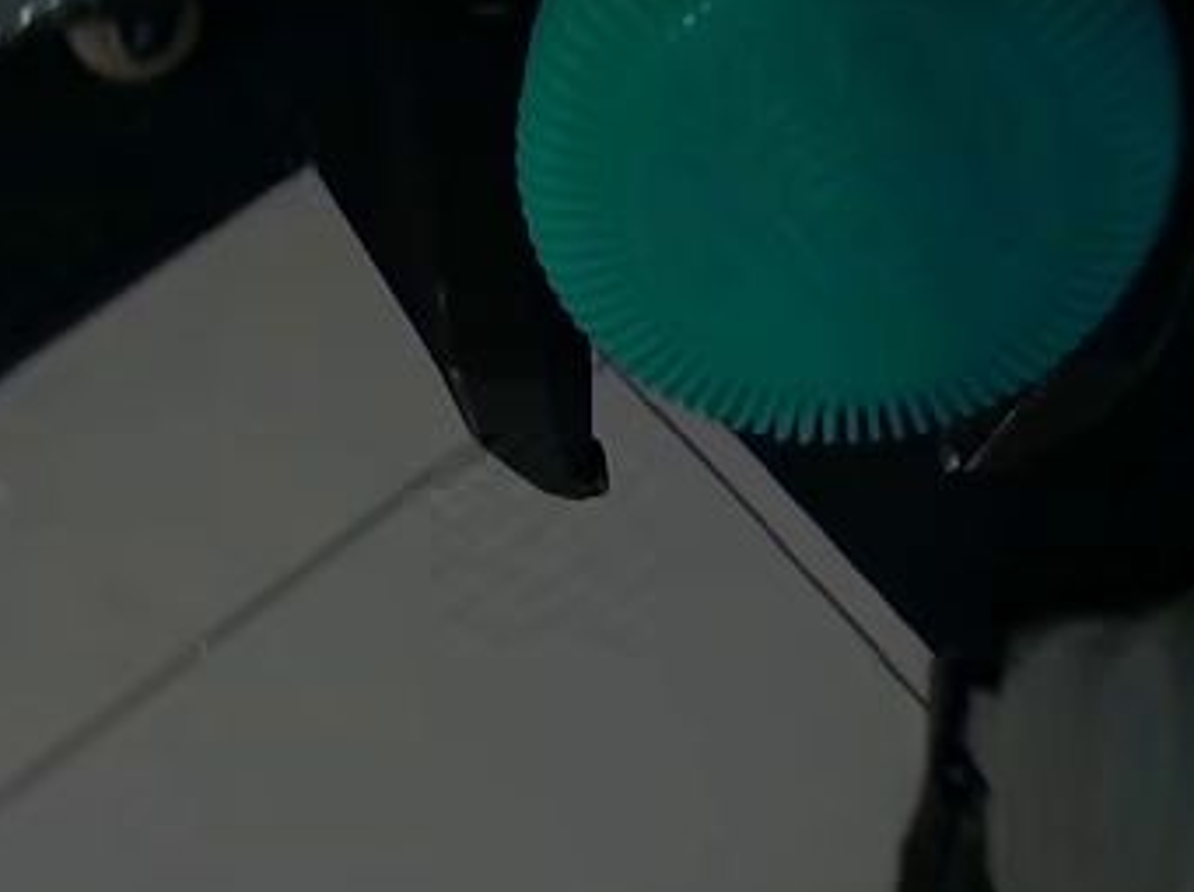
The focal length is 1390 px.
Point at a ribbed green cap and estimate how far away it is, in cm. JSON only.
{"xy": [845, 99], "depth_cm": 6.3}
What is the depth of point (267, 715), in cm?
67.0
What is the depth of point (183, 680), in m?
0.680
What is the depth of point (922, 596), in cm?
65.5
